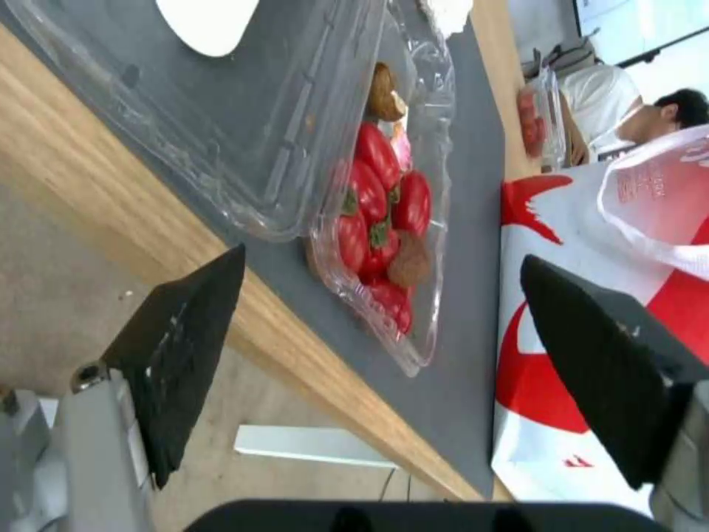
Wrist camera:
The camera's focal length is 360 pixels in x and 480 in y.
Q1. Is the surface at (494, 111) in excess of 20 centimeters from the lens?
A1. Yes

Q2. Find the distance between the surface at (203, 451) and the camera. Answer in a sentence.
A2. Seen from the camera, the surface at (203, 451) lies at a depth of 86.5 centimeters.

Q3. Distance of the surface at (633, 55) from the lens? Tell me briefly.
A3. The surface at (633, 55) is at a depth of 294.3 centimeters.

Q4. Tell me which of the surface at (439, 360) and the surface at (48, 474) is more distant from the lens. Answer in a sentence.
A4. Of the surface at (439, 360) and the surface at (48, 474), the one sitting further away is the surface at (439, 360).

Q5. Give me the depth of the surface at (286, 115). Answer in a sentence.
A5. Relative to the camera, the surface at (286, 115) sits at a depth of 16.9 centimeters.

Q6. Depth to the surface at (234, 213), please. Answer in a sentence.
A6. Along the camera's viewing axis, the surface at (234, 213) is 14.1 centimeters out.

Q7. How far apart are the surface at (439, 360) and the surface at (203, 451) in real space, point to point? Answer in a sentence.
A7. As the crow flies, the surface at (439, 360) to the surface at (203, 451) is 77.4 centimeters.

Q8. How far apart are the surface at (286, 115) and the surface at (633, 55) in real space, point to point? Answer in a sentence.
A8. From the surface at (286, 115) to the surface at (633, 55) it is 385.0 centimeters.

